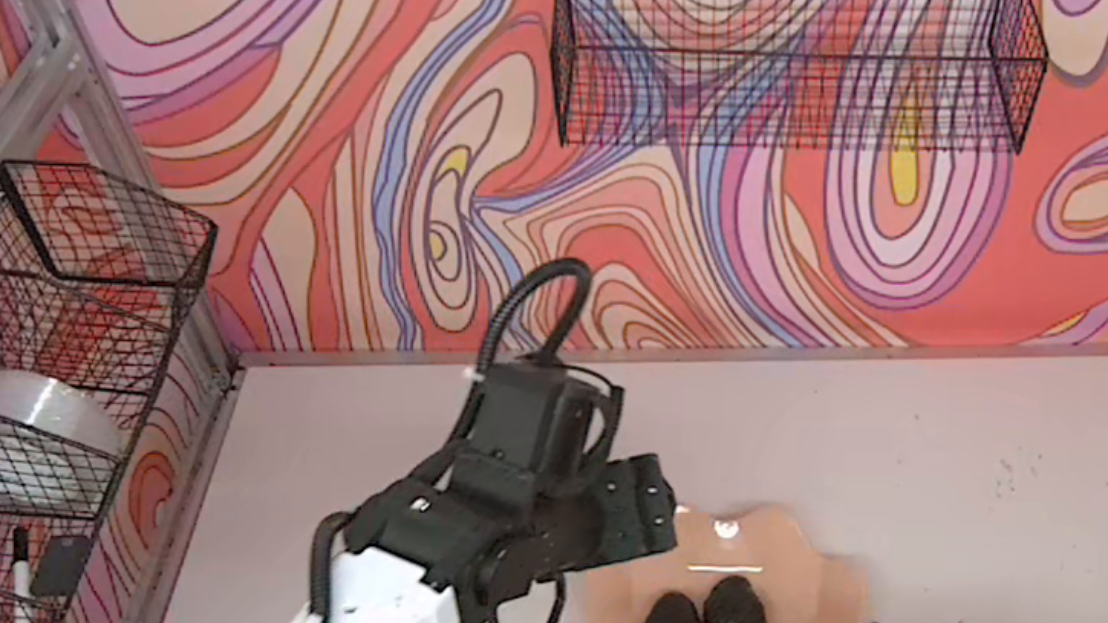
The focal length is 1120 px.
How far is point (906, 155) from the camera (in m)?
1.11
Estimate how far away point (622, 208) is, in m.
1.14
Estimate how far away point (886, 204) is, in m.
1.14
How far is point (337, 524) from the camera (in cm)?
56.5
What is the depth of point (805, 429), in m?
1.21
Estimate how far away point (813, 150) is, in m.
1.11
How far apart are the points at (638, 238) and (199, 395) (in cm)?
52.4
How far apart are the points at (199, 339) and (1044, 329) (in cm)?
92.9
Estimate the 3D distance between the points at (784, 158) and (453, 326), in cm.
41.3
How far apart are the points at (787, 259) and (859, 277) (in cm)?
8.4
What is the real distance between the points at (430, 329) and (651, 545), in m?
0.61
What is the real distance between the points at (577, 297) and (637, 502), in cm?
13.9
